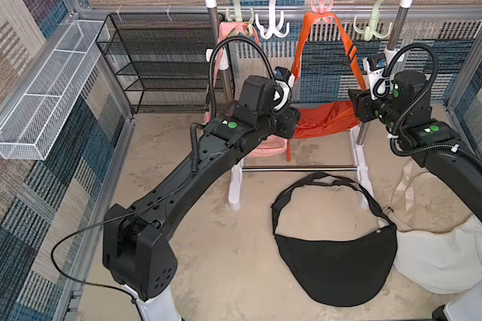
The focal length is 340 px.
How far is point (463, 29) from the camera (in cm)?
103.7
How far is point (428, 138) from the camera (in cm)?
58.6
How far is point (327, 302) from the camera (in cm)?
79.9
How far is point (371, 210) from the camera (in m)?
0.921
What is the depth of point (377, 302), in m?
0.805
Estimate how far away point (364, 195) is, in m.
0.922
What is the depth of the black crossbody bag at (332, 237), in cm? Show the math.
Actual size ≈ 35.7 cm
Edge pixels: (283, 188), (382, 286)
Size in pixels = √((382 - 283)² + (286 - 188)²) = 139 px
Depth = focal length · actual size / size in pixels = 340 · 35.7 / 139 = 87.3 cm
